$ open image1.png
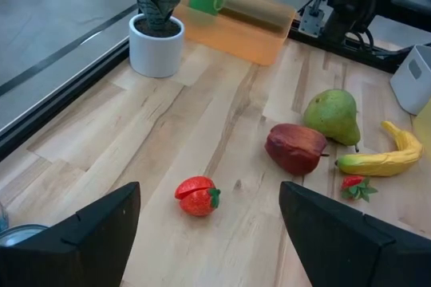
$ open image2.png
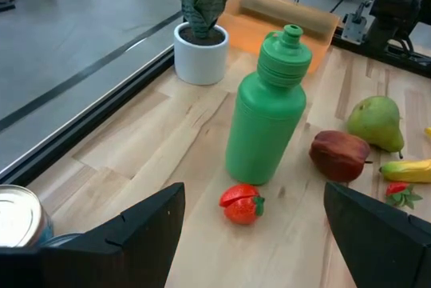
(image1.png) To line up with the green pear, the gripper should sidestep right.
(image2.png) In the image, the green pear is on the right.
